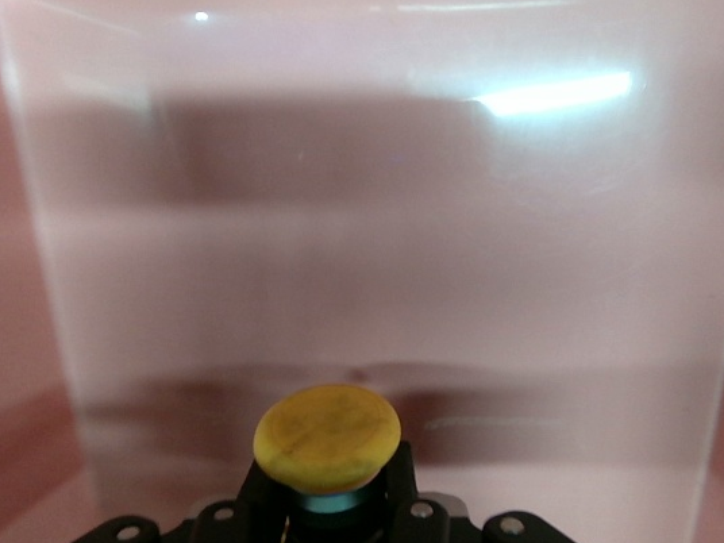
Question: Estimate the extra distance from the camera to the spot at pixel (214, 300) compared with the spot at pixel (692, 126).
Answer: 3.1 centimetres

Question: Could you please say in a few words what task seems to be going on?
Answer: Possibly picking from or placing into a bin

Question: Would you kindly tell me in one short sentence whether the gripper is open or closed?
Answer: I'm afraid I can't tell for certain, as no open or closed fingers are clearly visible.

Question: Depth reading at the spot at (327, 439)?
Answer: 13.1 centimetres

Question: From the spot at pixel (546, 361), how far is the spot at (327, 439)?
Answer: 7.6 centimetres

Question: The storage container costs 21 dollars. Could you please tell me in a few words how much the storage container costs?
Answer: 21 dollars

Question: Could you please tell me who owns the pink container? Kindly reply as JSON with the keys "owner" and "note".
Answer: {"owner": null, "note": "The photo does not show who owns the container, so I cannot tell."}

